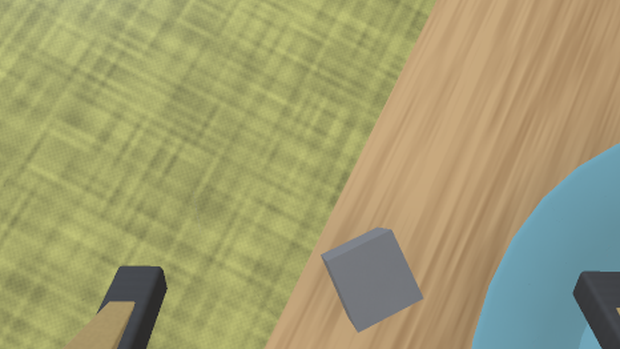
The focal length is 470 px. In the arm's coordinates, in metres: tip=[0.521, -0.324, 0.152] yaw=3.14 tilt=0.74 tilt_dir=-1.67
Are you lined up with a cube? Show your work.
Cube: pixel (371, 277)
Spot straight below the gripper: (320, 242)
Offset right in the image ≈ 0.018 m
Offset up in the image ≈ -0.012 m
Image right, in the arm's axes = (cos(yaw), sin(yaw)) = (cos(3.14), sin(3.14)) = (-1.000, 0.002)
Image up, in the arm's axes = (-sin(yaw), cos(yaw)) = (-0.002, -1.000)
Move = offset right × image right + offset up × image up = 0.018 × (-1.000, 0.002) + (-0.012) × (-0.002, -1.000) = (-0.018, 0.012) m
Target = tip + move = (0.521, -0.324) + (-0.018, 0.012) = (0.503, -0.312) m
Distance to move = √((-0.018)² + 0.012²) = 0.022 m
Lined up (within 0.02 m)? 0.022 ≥ 0.02, so no
